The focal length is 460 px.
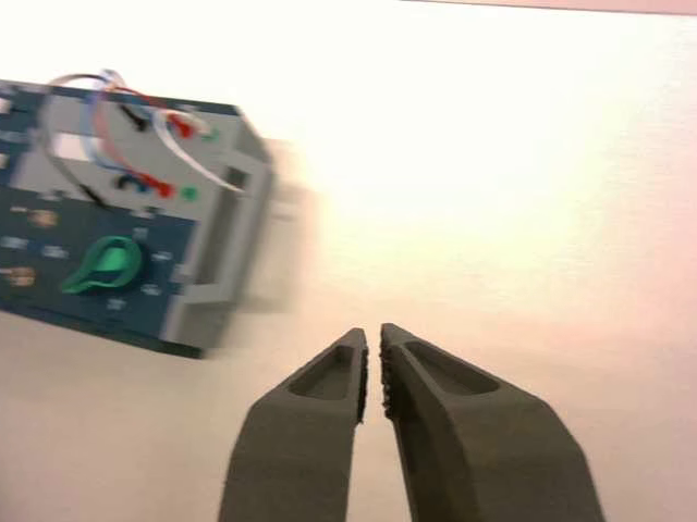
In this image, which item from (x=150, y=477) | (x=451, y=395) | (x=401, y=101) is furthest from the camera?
(x=401, y=101)

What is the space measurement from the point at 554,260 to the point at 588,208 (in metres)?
0.057

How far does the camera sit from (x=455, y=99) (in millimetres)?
461

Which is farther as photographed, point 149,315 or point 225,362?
point 225,362

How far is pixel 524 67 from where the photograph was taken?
17.98 inches

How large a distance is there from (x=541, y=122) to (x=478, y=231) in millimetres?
123

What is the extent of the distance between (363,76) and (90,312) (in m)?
0.346

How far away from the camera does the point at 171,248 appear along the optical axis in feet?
1.236

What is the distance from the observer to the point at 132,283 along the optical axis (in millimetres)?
369

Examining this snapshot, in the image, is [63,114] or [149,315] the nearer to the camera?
[149,315]

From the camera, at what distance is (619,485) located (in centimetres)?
35.5

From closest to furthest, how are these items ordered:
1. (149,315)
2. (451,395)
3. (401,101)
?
(451,395) < (149,315) < (401,101)

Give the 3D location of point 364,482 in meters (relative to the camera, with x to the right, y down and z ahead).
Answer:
(0.013, 0.187, 0.388)

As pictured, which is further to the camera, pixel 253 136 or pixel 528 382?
pixel 253 136

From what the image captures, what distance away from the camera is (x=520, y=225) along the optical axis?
0.419m

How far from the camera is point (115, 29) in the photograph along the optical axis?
0.568 meters

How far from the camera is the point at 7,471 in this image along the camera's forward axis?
446 mm

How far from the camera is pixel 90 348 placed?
0.464m

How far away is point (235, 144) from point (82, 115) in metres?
0.162

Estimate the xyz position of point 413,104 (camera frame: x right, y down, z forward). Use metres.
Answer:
(0.065, -0.158, 0.468)

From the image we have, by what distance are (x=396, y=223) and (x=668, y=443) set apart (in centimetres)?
28.0

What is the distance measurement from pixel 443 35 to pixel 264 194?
0.264 metres

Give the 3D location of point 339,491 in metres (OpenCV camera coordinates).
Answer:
(-0.001, 0.035, 0.069)
